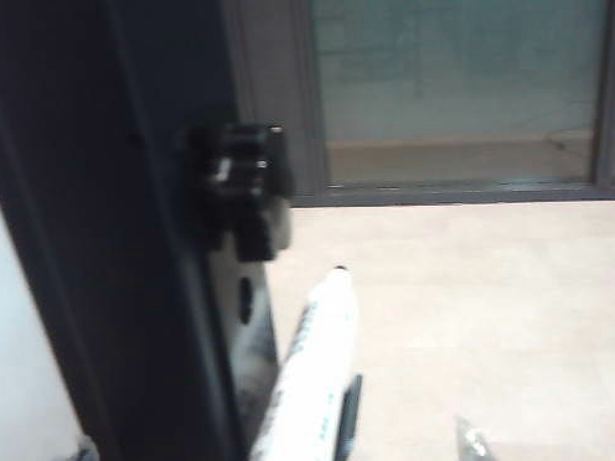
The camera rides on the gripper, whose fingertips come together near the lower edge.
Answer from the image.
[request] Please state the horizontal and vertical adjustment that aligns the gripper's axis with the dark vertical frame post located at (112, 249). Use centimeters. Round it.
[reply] Left by 2 centimeters, up by 4 centimeters
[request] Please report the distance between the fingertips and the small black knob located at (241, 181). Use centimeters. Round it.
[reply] 5 centimeters
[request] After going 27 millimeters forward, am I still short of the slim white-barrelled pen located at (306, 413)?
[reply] No
